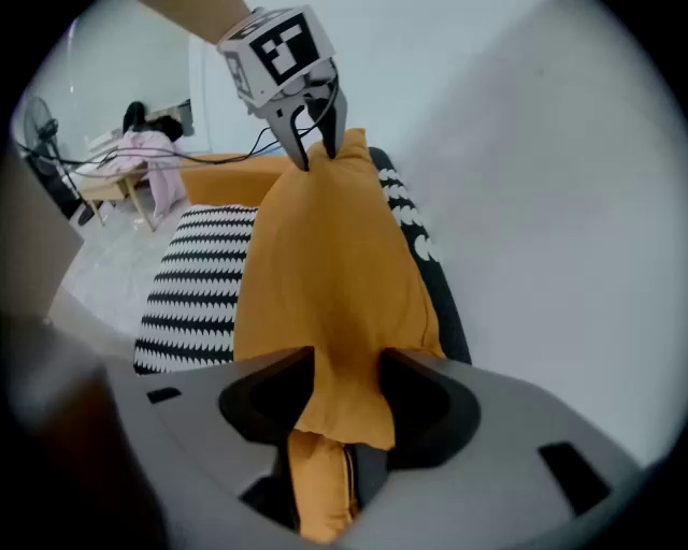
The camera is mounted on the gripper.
Estimate the camera's range to the spot at pixel (402, 156).
Options: 313 millimeters | 156 millimeters
313 millimeters
From the viewpoint of this shot, is the spot at pixel (358, 152) under 400 millimeters away?
Options: No | Yes
Yes
What's the front-to-back distance from the spot at pixel (292, 140) to the spot at pixel (332, 146), relative to the camera?
Options: 135 millimeters | 36 millimeters | 69 millimeters
36 millimeters
What's the distance from my viewpoint to the spot at pixel (452, 246)?
Options: 198 millimeters | 121 millimeters
198 millimeters
